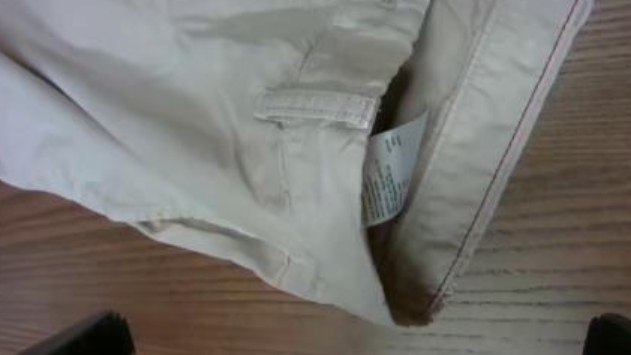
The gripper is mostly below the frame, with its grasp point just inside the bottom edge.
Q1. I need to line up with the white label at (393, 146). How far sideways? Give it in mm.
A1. It comes to 14 mm to the right.

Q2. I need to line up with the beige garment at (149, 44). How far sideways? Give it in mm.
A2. It comes to 123 mm to the left.

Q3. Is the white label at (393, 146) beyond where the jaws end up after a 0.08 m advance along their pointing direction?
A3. yes

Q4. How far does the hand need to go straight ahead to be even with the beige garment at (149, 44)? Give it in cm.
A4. 21.4 cm or so.

